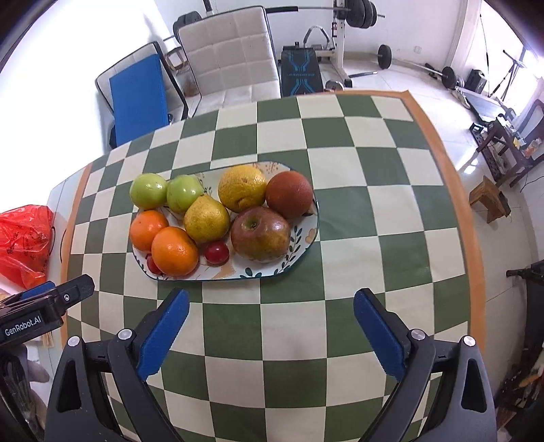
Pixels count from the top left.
**For the log: distance between the surface at (108, 217) and the padded chair @ (227, 57)? (in cm) No need to be exact.**
83 cm.

**Is the surface at (108, 217) less than 60 cm away from where the picture was taken? True or false?**
True.

**Which is farther away in this picture, the padded chair @ (227, 57) or the surface at (210, 218)?**
The padded chair @ (227, 57).

**How distant is the counter @ (357, 162) from the weight bench @ (300, 73)? (in cm) No need to be exact.**
134 cm.

**Depth to the counter @ (357, 162), please. (in cm) No need to be exact.**
28 cm.

